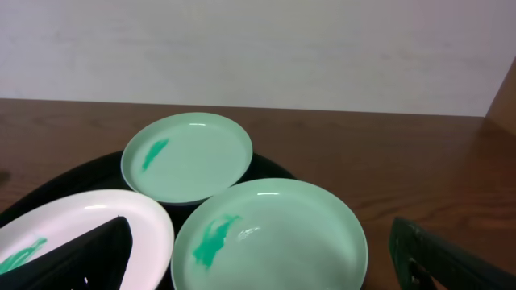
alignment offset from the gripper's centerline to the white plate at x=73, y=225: left: 0.204 m / down: 0.132 m
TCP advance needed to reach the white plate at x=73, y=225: 0.152 m
